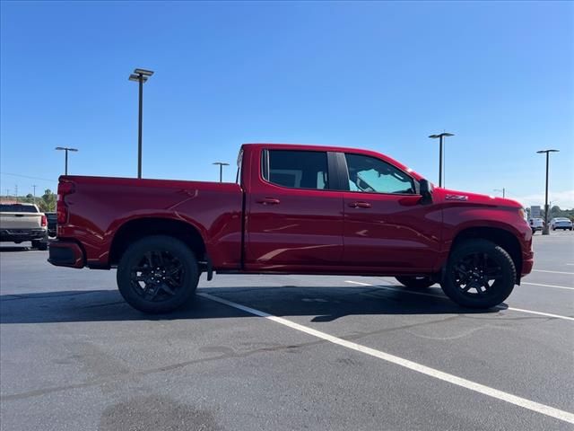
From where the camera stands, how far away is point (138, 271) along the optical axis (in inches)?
215

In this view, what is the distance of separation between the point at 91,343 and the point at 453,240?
4.33 meters

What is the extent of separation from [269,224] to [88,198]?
2.10 metres

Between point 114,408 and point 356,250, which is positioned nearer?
point 114,408

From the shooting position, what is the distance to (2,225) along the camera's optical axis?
1620cm

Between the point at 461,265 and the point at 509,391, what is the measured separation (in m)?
2.81

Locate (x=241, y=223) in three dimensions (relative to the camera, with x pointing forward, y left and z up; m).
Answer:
(5.46, 0.54, -0.09)

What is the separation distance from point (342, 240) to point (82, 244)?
10.00 feet

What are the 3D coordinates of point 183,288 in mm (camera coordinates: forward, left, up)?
(5414, 1218, -860)

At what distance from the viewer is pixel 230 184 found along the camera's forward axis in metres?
5.53

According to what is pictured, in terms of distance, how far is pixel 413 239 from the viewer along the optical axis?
225 inches

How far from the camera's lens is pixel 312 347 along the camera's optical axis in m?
4.24

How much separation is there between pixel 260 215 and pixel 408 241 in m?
1.86

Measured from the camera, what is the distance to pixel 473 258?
19.5 ft

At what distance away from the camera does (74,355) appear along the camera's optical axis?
13.3 ft

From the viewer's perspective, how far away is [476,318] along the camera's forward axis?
17.9ft

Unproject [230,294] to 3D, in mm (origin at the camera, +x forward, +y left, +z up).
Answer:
(6957, 847, -1186)

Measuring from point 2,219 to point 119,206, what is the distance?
13583mm

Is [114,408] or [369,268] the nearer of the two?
[114,408]

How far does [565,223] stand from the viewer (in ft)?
180
